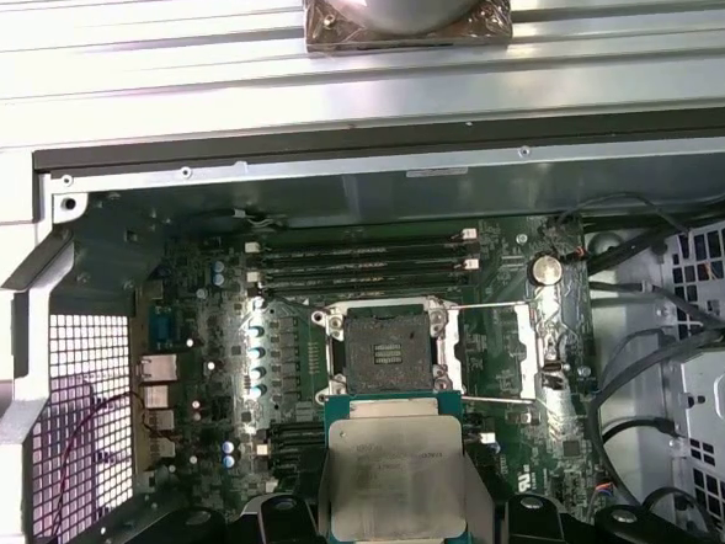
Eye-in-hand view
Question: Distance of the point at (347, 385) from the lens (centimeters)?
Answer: Approximately 33.3 centimeters.

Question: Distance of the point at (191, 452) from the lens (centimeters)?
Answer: Approximately 33.2 centimeters.

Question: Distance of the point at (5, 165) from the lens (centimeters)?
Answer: Approximately 20.4 centimeters.

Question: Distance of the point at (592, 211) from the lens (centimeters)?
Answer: Approximately 34.3 centimeters.

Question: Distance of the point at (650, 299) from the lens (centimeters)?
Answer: Approximately 35.0 centimeters.

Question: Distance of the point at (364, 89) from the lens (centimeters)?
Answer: Approximately 38.0 centimeters.

